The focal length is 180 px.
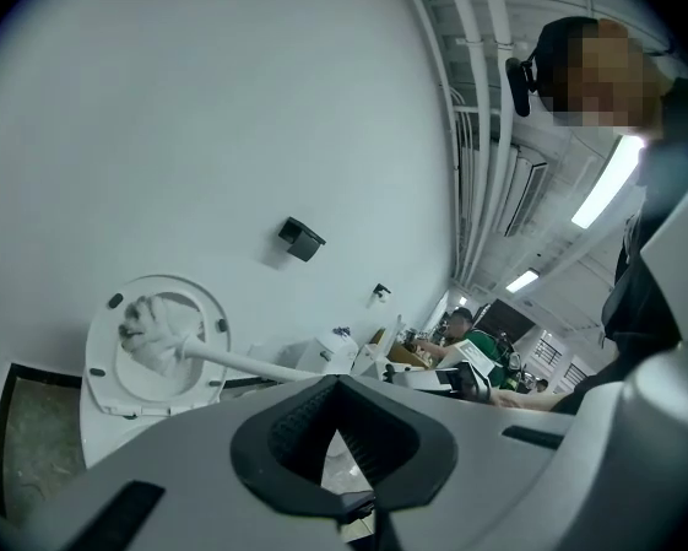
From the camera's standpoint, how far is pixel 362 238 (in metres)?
1.230

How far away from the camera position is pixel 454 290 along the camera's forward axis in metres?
5.199

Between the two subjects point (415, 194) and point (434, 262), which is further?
point (434, 262)

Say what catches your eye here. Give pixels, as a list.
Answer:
- raised lid (126,385)

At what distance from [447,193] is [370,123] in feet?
4.841

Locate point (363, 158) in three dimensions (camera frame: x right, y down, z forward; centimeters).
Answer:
(11.0, -62.5, 90.9)

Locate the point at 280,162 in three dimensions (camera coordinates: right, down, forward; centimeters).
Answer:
(-24.1, -43.9, 63.4)

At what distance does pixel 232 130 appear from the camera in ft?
1.514

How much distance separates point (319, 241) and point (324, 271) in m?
0.317

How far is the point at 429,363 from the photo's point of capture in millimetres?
2222

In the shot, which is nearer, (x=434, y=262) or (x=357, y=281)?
(x=357, y=281)

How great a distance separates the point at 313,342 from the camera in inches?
43.63

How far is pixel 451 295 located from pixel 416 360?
404.9 centimetres

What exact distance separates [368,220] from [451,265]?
10.961ft

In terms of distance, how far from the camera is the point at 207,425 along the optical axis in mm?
48

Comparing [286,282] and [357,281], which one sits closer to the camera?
[286,282]

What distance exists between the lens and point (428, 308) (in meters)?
3.922

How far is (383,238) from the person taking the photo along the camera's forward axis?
1412mm
